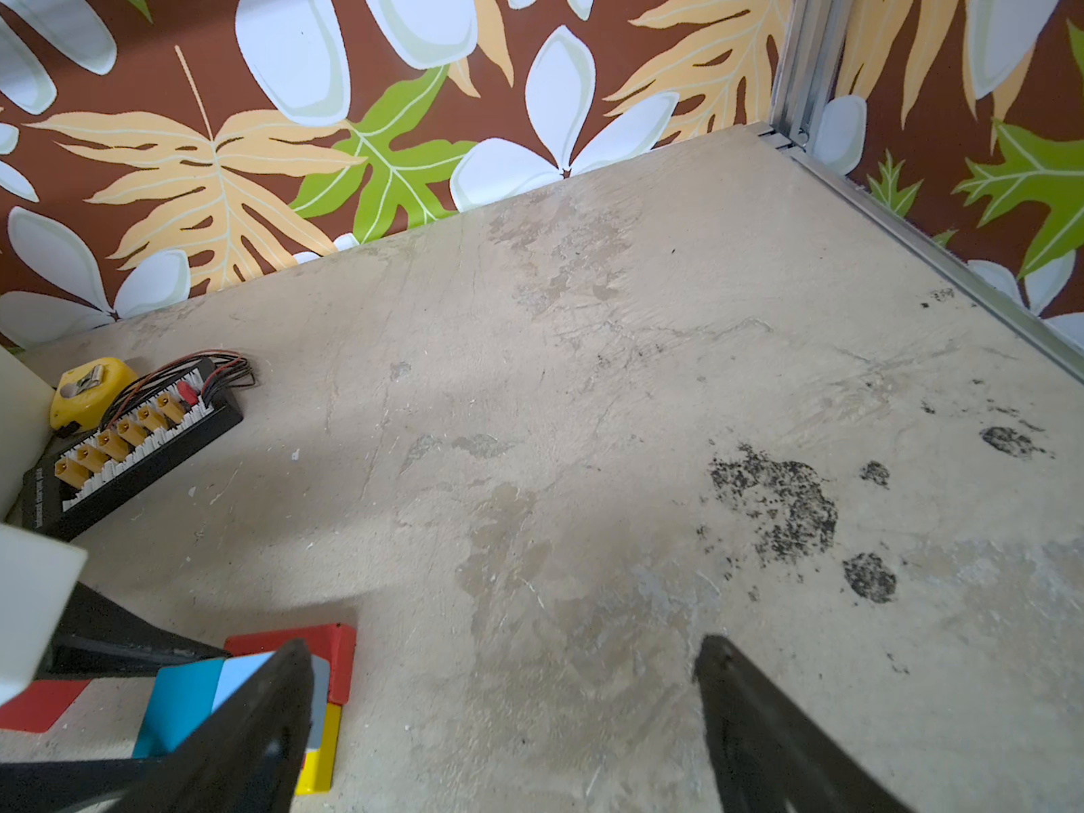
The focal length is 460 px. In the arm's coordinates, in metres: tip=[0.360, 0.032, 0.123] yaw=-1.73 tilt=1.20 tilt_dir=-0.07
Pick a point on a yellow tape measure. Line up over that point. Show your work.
Yellow tape measure: at (89, 385)
Going straight down, the gripper lands at: (563, 743)
Offset right in the image ≈ -0.347 m
Offset up in the image ≈ 0.223 m
Image right, in the arm's axes = (cos(yaw), sin(yaw)) = (cos(-1.73), sin(-1.73)) = (-0.159, -0.987)
Image up, in the arm's axes = (-sin(yaw), cos(yaw)) = (0.987, -0.159)
Move = offset right * image right + offset up * image up = -0.347 * (-0.159, -0.987) + 0.223 * (0.987, -0.159) = (0.275, 0.307) m
Target = tip + move = (0.360, 0.032) + (0.275, 0.307) = (0.635, 0.339) m
Length of the move = sqrt(0.275^2 + 0.307^2) = 0.412 m
Lined up before moving (within 0.02 m)? 0.412 >= 0.02, so no
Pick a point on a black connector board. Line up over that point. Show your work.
Black connector board: at (134, 443)
Going straight down, the gripper lands at: (563, 743)
Offset right in the image ≈ -0.281 m
Offset up in the image ≈ 0.168 m
Image right, in the arm's axes = (cos(yaw), sin(yaw)) = (cos(-1.73), sin(-1.73)) = (-0.159, -0.987)
Image up, in the arm's axes = (-sin(yaw), cos(yaw)) = (0.987, -0.159)
Move = offset right * image right + offset up * image up = -0.281 * (-0.159, -0.987) + 0.168 * (0.987, -0.159) = (0.210, 0.251) m
Target = tip + move = (0.360, 0.032) + (0.210, 0.251) = (0.570, 0.283) m
Length of the move = sqrt(0.210^2 + 0.251^2) = 0.327 m
Lined up before moving (within 0.02 m)? 0.327 >= 0.02, so no
